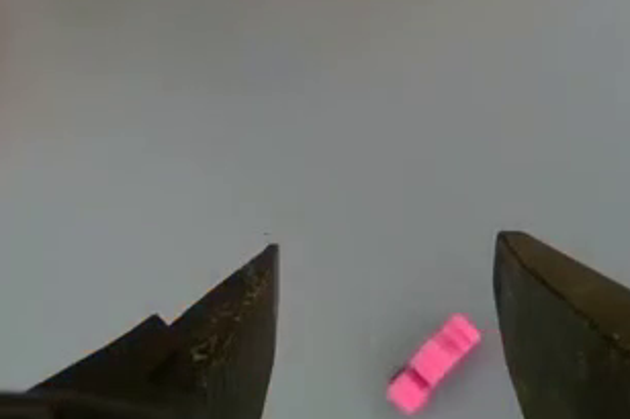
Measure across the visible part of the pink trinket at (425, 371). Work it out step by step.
True size: about 3.4 cm
Edges: (396, 405), (470, 321)
Size in the image = sqrt((470 - 396)^2 + (405 - 321)^2) = 112 px
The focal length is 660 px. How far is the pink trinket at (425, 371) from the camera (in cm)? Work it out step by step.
Distance = focal length * true size / size in the image = 660 * 3.4 / 112 = 20.0 cm
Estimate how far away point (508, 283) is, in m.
0.098
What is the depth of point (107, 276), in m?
0.250
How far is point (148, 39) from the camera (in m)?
0.284
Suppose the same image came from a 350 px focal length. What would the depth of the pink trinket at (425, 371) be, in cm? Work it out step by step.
Distance = focal length * true size / size in the image = 350 * 3.4 / 112 = 10.6 cm
